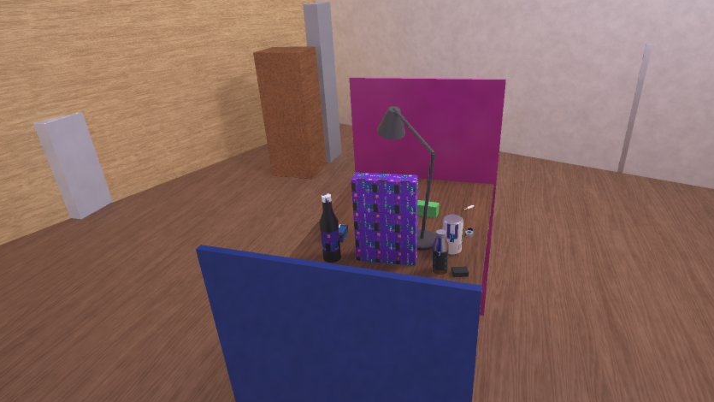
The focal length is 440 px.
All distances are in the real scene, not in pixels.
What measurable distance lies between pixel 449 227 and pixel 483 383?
2.901ft

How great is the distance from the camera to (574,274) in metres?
2.499

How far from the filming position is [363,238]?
139.7 centimetres

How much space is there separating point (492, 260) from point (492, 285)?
0.251 m

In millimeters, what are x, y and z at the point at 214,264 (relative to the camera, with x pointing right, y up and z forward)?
(-339, -152, 1044)

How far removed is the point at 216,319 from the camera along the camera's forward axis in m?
1.132

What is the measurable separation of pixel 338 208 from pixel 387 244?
0.456 metres

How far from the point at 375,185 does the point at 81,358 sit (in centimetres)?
182.5

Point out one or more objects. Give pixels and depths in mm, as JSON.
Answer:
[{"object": "bottle", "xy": [440, 252], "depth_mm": 1312}, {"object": "box", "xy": [386, 217], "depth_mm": 1343}, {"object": "can", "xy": [453, 233], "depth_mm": 1398}]

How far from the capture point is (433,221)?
1.651m

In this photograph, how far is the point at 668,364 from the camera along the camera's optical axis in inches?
74.51

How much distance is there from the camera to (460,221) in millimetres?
1392

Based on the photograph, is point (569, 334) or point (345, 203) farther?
point (569, 334)

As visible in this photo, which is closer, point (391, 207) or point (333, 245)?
point (391, 207)

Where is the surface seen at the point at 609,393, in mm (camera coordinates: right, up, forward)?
(1045, -799, 1781)

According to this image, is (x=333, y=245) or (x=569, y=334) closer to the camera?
(x=333, y=245)

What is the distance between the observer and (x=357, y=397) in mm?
1092

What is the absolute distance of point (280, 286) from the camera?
100.7 centimetres
